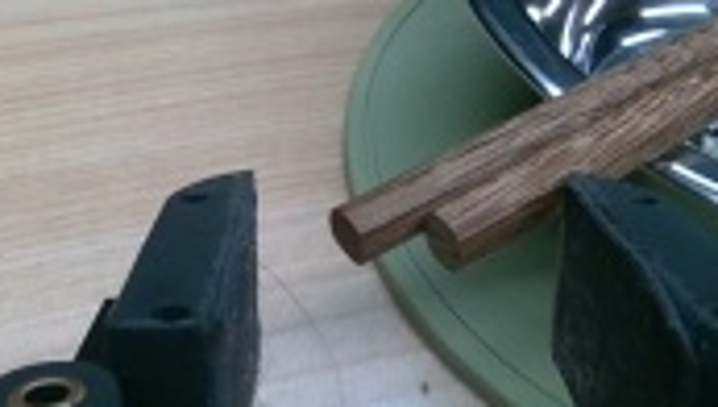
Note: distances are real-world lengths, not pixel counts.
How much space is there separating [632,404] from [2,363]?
4.26 inches

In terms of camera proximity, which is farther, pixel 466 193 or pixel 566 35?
pixel 566 35

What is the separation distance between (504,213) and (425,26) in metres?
0.117

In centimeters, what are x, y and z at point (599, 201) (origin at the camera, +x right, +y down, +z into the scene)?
(2.4, 0.0, 9.2)

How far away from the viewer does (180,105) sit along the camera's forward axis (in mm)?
190

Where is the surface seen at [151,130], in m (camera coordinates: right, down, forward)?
(-0.043, -0.015, 0.185)

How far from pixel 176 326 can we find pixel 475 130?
121 millimetres

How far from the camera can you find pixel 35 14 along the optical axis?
20.6 centimetres

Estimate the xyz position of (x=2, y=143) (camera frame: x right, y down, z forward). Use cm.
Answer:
(-7.3, -1.2, 18.0)

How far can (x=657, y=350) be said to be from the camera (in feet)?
0.253

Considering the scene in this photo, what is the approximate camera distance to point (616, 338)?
0.085m

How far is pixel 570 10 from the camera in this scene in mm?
180

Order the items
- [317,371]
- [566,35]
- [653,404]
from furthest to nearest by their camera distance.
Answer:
[566,35], [317,371], [653,404]

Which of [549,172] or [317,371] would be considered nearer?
[549,172]

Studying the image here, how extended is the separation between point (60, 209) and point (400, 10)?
0.091 meters

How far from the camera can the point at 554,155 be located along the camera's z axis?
0.099 m

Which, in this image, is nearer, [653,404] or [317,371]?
[653,404]

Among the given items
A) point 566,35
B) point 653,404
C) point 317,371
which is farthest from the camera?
point 566,35

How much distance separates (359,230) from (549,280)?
7.7cm

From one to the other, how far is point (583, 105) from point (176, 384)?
55mm

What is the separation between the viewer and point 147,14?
0.683ft

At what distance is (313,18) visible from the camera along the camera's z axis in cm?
21.2

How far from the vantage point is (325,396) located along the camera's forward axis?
0.150 m
